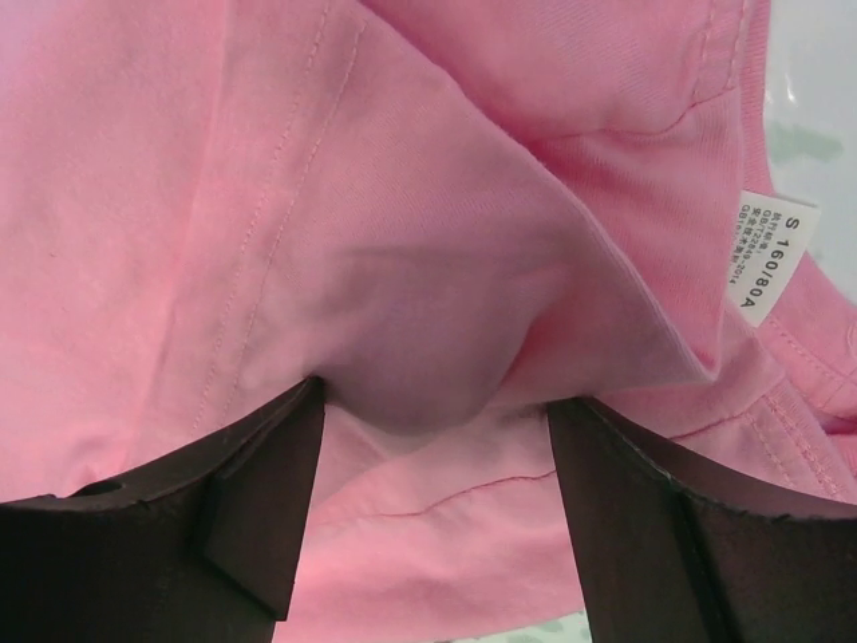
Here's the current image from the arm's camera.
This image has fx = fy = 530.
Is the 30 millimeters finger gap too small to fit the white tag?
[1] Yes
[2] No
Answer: 2
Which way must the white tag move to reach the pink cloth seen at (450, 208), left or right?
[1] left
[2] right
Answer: 1
